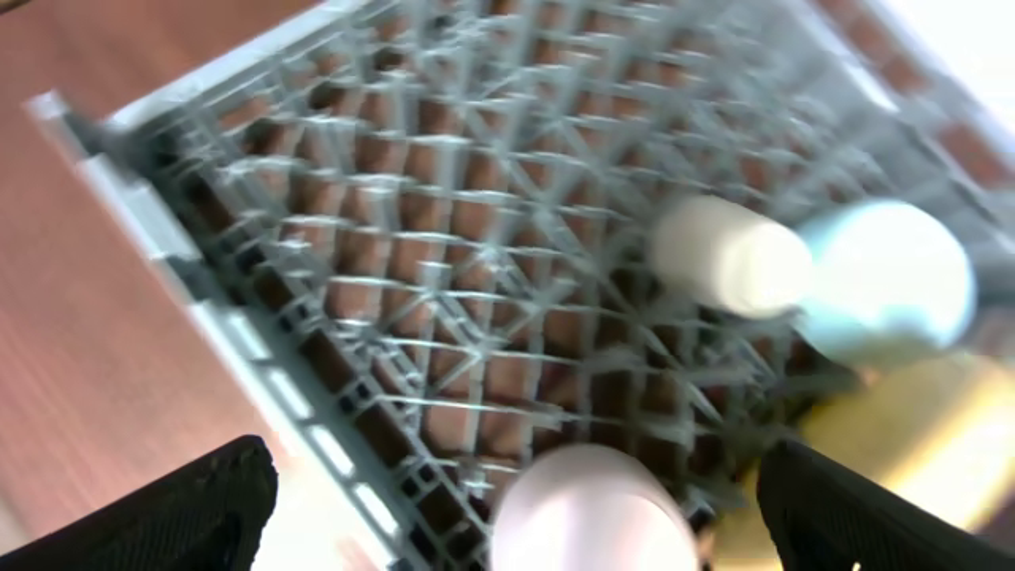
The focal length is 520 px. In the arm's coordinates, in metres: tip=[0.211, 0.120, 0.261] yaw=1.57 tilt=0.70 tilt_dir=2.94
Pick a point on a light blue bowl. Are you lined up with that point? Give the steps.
Light blue bowl: at (890, 303)
Spot straight below the gripper: (445, 423)
Offset right in the picture ≈ 0.275 m
Offset up in the picture ≈ 0.077 m
Picture right, in the arm's axes = (cos(yaw), sin(yaw)) = (cos(1.57), sin(1.57)) = (0.001, 1.000)
Picture up, in the arm's axes = (-sin(yaw), cos(yaw)) = (-1.000, 0.001)
Move = offset right × picture right + offset up × picture up = 0.275 × (0.001, 1.000) + 0.077 × (-1.000, 0.001) = (-0.077, 0.275) m
Goal = tip + move = (0.211, 0.120) + (-0.077, 0.275) = (0.134, 0.395) m
Distance to move = √((-0.077)² + 0.275²) = 0.286 m
Lined up (within 0.02 m)? 0.286 ≥ 0.02, so no
